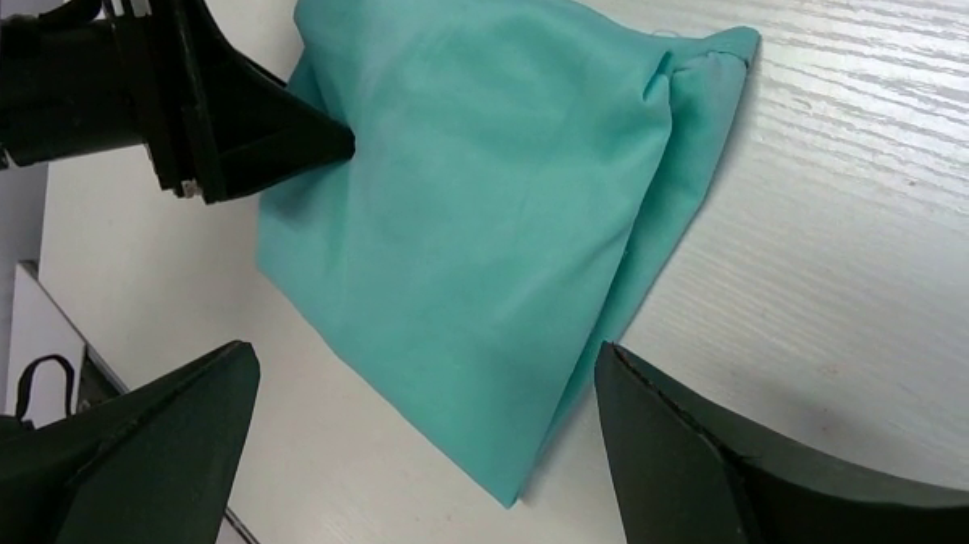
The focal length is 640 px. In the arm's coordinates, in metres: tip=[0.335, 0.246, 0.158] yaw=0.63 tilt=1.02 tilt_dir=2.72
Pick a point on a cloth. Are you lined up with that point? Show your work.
Cloth: at (540, 141)
Spot straight below the gripper: (655, 316)
Offset right in the image ≈ -0.035 m
Offset up in the image ≈ 0.070 m
Image right, in the arm's axes = (cos(yaw), sin(yaw)) = (cos(0.63), sin(0.63)) = (0.808, 0.589)
Image up, in the arm's axes = (-sin(yaw), cos(yaw)) = (-0.589, 0.808)
Move = offset right × image right + offset up × image up = -0.035 × (0.808, 0.589) + 0.070 × (-0.589, 0.808) = (-0.070, 0.036) m
New position = tip + move = (0.335, 0.246) + (-0.070, 0.036) = (0.265, 0.282) m
Distance to move = √((-0.070)² + 0.036²) = 0.079 m
Lined up (within 0.02 m)? 0.079 ≥ 0.02, so no
